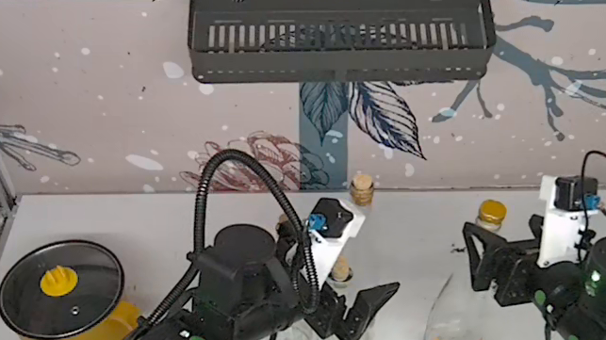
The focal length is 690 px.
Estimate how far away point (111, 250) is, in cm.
99.6
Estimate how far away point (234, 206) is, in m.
1.260
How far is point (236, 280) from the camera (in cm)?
59.4
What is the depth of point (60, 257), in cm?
100.1
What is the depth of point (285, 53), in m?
1.069
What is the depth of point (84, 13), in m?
1.012
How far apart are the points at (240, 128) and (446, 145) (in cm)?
36.1
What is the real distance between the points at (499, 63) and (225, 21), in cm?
43.8
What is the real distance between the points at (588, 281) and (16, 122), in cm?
94.6
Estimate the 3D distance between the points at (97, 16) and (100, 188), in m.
0.346
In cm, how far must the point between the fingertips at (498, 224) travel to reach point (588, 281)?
19.3
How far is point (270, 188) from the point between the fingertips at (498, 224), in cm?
29.3
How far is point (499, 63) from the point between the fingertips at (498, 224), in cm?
41.0
